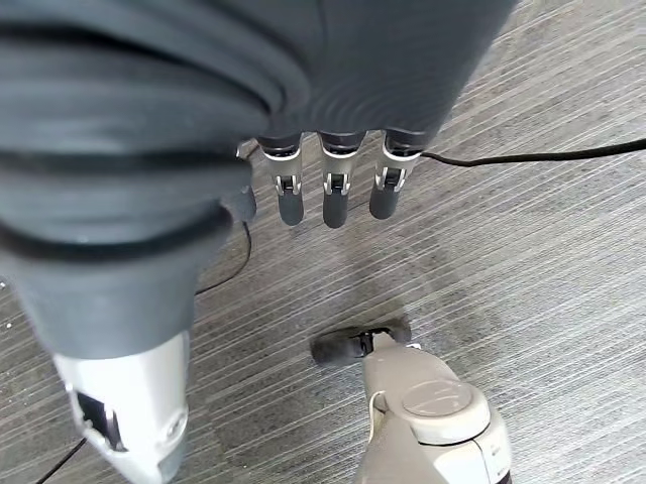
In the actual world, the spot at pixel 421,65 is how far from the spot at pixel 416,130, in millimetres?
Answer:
I get 31 millimetres.
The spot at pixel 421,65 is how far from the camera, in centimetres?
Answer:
It's about 8 centimetres away.
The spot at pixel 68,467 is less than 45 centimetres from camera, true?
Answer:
No.
